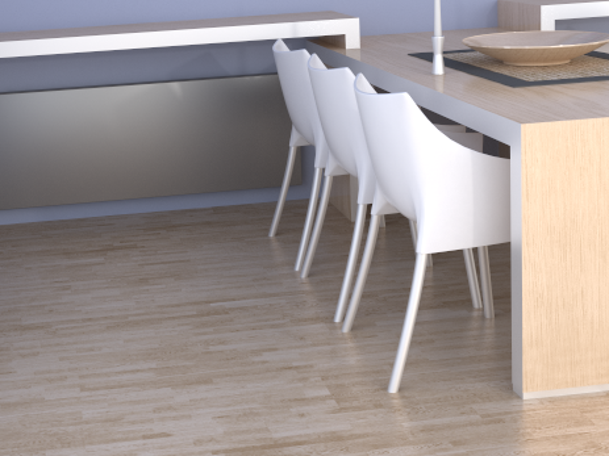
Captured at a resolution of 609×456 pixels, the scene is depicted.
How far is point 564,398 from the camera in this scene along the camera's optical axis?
310 cm

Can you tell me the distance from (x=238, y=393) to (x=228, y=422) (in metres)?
0.18

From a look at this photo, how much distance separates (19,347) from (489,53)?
1.80m

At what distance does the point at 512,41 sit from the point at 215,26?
117 cm

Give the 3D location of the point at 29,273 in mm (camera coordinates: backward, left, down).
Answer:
(-4291, 1022, 173)

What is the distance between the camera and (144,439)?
291 cm

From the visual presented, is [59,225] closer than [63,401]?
No

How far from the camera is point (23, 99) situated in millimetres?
4826

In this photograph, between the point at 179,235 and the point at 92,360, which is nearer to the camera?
the point at 92,360

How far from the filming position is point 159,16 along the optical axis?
4948 millimetres

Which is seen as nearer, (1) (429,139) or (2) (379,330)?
(1) (429,139)

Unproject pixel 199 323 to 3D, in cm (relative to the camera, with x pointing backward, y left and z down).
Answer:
(-371, 33, 30)

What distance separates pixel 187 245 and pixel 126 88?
0.79m

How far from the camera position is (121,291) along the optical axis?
4.06m

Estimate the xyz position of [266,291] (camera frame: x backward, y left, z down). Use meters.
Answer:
(-4.02, 0.13, 0.21)

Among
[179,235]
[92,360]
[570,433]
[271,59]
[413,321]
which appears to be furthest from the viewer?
[271,59]

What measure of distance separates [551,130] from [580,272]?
14.9 inches

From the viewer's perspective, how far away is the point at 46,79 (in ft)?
16.1

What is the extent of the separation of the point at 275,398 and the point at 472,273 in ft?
3.07

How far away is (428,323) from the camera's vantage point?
3.66 meters

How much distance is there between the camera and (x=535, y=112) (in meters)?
3.07

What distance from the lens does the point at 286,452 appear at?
9.27 feet

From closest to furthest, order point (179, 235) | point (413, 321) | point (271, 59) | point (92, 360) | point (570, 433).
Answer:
point (570, 433) < point (413, 321) < point (92, 360) < point (179, 235) < point (271, 59)
